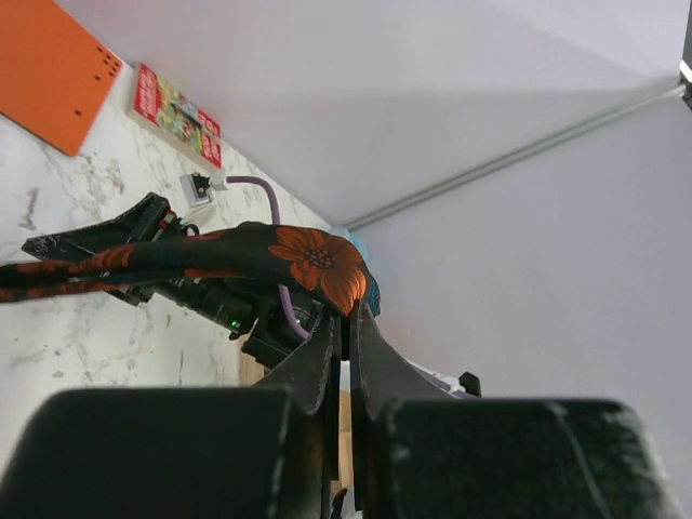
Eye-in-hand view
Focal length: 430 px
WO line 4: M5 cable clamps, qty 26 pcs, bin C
[request] Judge whether point (609, 489) lies more than 0.01m away from the camera. (yes/no)
[reply] yes
[request] Give the depth of the fabric at (261, 249) relative to the camera. Answer in m. Digits only.
[reply] 0.154
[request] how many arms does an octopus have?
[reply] An octopus has eight arms.
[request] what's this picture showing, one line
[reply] It's a close-up view from a gripper at a floral-print cloth, with robot hardware and a few other items behind it.
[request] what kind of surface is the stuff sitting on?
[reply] White marble-look surface with grey veins
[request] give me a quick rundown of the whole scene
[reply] A dark two-jawed gripper is at a piece of black fabric with an orange flower print. Behind it are a black robot arm with a purple-grey cable, a flat orange panel and a red item with a colourful printed cover, on a white marble-look surface. Plain pale grey walls or panels fill the right side, with a metal bar running along them.
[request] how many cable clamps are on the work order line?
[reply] The line calls for 26 pcs.
